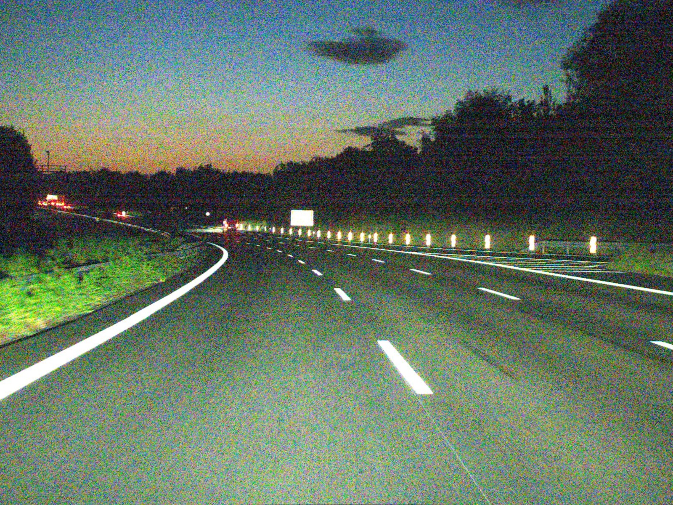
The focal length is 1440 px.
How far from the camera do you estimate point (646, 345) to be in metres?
19.0

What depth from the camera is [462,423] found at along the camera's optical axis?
11.5m

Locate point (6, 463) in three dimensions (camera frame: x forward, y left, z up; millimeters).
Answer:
(9236, 2115, -1346)

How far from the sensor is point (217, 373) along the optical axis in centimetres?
1512

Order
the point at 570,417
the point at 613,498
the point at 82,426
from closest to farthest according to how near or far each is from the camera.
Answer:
the point at 613,498 < the point at 82,426 < the point at 570,417

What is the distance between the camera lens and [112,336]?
2046 cm

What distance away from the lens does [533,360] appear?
16.9m

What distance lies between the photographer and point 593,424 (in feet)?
37.7

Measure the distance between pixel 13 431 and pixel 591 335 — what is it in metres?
11.9

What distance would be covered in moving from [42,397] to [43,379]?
5.14 feet

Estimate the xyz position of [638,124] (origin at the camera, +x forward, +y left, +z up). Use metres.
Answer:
(77.76, -16.31, 6.84)

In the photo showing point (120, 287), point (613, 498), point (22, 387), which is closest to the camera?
point (613, 498)

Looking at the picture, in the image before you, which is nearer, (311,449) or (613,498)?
(613,498)

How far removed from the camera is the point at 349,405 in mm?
12407

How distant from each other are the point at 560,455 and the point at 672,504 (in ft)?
5.68

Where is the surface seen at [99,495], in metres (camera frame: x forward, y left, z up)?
(8.29, 1.36, -1.39)

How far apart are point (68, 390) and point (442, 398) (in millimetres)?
3522

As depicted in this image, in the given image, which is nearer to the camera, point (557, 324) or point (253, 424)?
point (253, 424)

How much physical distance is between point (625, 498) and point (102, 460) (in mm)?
3382

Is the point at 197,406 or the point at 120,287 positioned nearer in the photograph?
the point at 197,406

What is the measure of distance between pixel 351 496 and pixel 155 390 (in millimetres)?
5729

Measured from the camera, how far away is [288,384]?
14.2m

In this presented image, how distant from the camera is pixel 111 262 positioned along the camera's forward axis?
37.6 m
